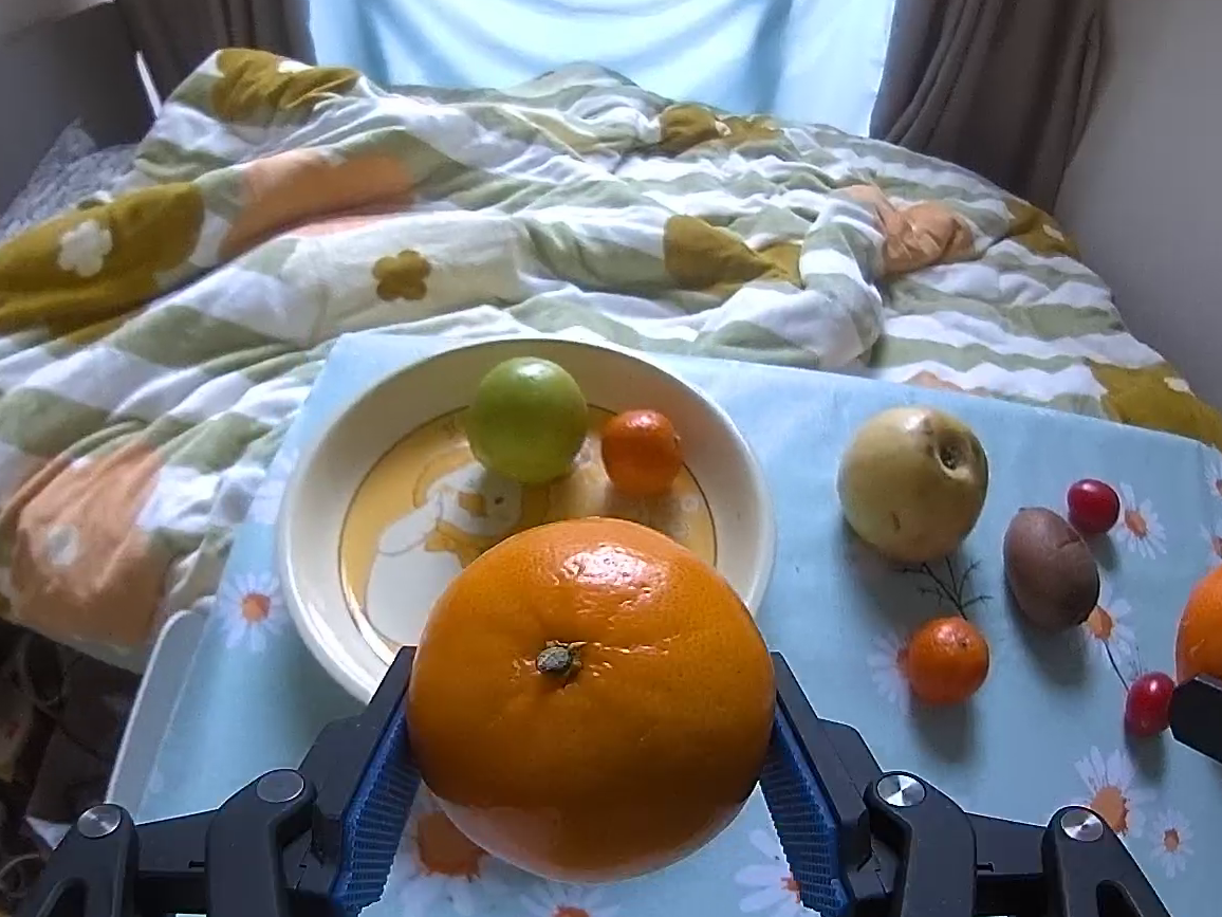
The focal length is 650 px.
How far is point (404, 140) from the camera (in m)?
0.73
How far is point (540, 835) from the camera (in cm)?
7.6
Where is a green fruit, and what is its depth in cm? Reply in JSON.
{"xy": [523, 423], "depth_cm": 26.2}
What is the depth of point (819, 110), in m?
1.28
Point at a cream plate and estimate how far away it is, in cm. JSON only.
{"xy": [388, 505], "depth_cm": 28.3}
